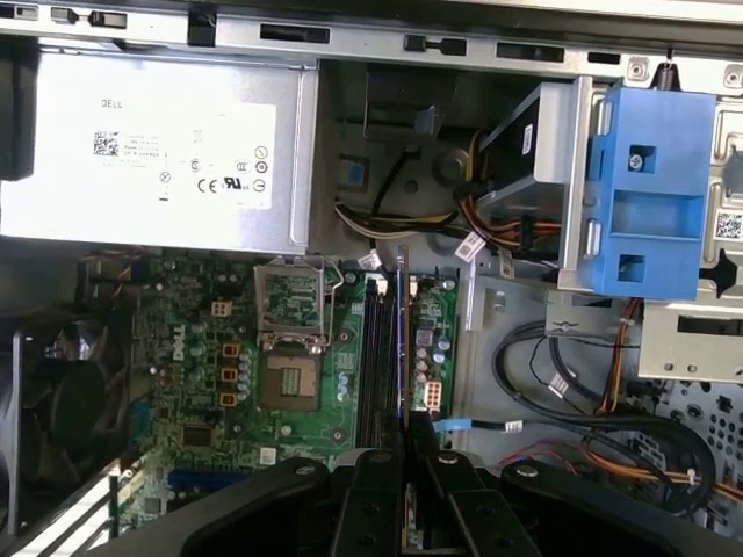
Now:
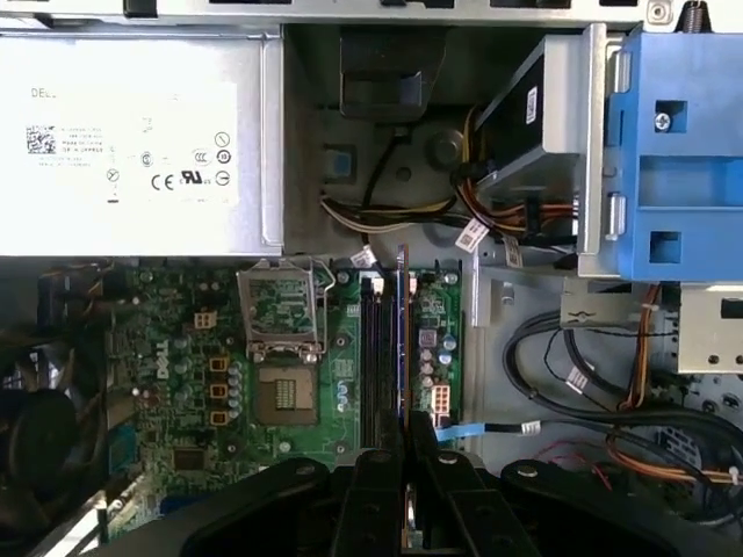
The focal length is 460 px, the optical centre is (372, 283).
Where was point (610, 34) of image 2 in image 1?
[596, 85]
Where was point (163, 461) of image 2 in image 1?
[173, 436]
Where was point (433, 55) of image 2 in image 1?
[445, 92]
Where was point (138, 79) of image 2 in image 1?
[193, 97]
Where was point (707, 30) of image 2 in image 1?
[676, 89]
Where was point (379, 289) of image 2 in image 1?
[382, 290]
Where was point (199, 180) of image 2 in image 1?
[238, 186]
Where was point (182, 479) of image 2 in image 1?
[189, 454]
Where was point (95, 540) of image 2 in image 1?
[106, 507]
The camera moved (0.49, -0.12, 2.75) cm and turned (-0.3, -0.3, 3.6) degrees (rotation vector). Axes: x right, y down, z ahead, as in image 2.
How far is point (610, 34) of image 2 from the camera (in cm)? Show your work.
Match in image 1: (596, 85)
Lens distortion: small
Without the rotation = (596, 85) rotated by (0.3, 0.3, -3.6) degrees = (586, 68)
Parallax in y = 68 - 34 = 34 px
Pixels from centre = 68 - 283 = -215 px
Depth = (focal length × move down - pixels from centre × move ahead) / parallax = (460 × (-0.12) - (-215) × 2.75) / 34 = (-55.2 - (-591.25)) / 34 = 536.05 / 34 = 15.8 cm
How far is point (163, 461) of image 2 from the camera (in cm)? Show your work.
Match in image 1: (173, 436)
Lens distortion: small
Without the rotation = (173, 436) rotated by (0.3, 0.3, -3.6) degrees = (186, 445)
Parallax in x = 186 - 163 = 23 px
Pixels from centre = 186 - 372 = -186 px
Depth = (focal length × move right - pixels from centre × move ahead) / parallax = (460 × 0.49 - (-186) × 2.75) / 23 = (225.4 - (-511.5)) / 23 = 736.9 / 23 = 32.0 cm
